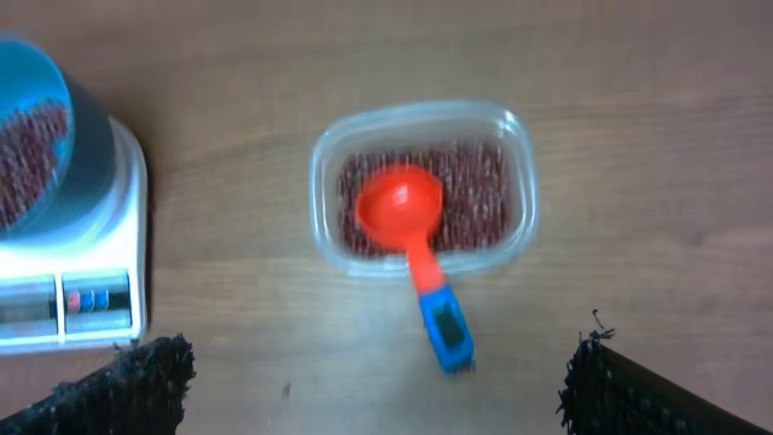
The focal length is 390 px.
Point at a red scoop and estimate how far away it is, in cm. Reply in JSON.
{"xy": [399, 209], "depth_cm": 30.9}
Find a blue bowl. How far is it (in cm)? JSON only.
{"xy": [33, 80], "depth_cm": 34.5}
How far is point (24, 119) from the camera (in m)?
0.36
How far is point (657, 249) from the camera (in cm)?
31.4
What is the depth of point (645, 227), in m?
0.32
